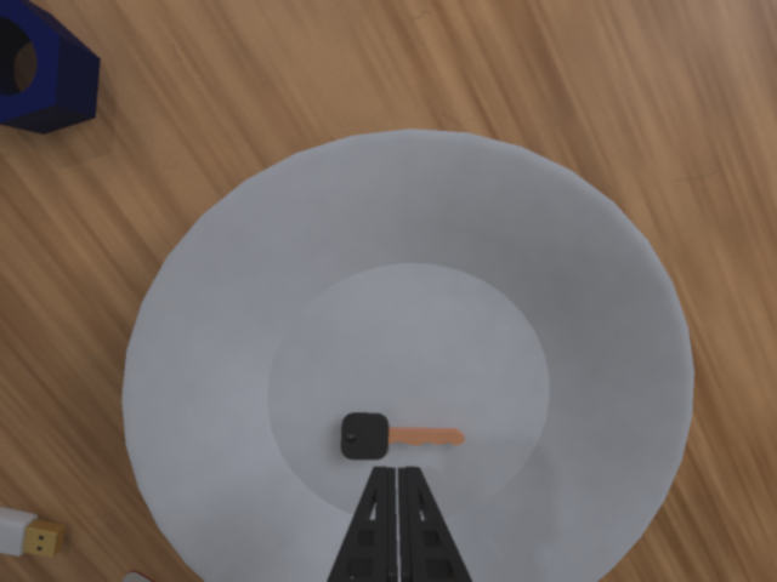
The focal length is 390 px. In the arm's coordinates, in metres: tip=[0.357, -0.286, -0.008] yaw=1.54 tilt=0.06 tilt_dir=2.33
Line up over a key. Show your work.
Key: at (380, 435)
Going straight down, the gripper lands at: (391, 418)
Offset right in the image: about -0.004 m
Offset up in the image: about -0.005 m
Image right, in the arm's axes = (cos(yaw), sin(yaw)) = (cos(1.54), sin(1.54)) = (0.031, 1.000)
Image up, in the arm's axes = (-sin(yaw), cos(yaw)) = (-1.000, 0.031)
Move = offset right * image right + offset up * image up = -0.004 * (0.031, 1.000) + (-0.005) * (-1.000, 0.031) = (0.005, -0.004) m
Target = tip + move = (0.357, -0.286) + (0.005, -0.004) = (0.362, -0.290) m
Length of the move = sqrt(0.005^2 + (-0.004)^2) = 0.006 m
Lined up before moving (within 0.02 m)? 0.006 < 0.02, so yes
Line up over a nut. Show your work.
Nut: at (57, 74)
Going straight down, the gripper lands at: (391, 418)
Offset right in the image: about -0.098 m
Offset up in the image: about 0.116 m
Image right, in the arm's axes = (cos(yaw), sin(yaw)) = (cos(1.54), sin(1.54)) = (0.031, 1.000)
Image up, in the arm's axes = (-sin(yaw), cos(yaw)) = (-1.000, 0.031)
Move = offset right * image right + offset up * image up = -0.098 * (0.031, 1.000) + 0.116 * (-1.000, 0.031) = (-0.119, -0.094) m
Target = tip + move = (0.357, -0.286) + (-0.119, -0.094) = (0.238, -0.380) m
Length of the move = sqrt((-0.119)^2 + (-0.094)^2) = 0.152 m
Lined up before moving (within 0.02 m)? 0.152 >= 0.02, so no
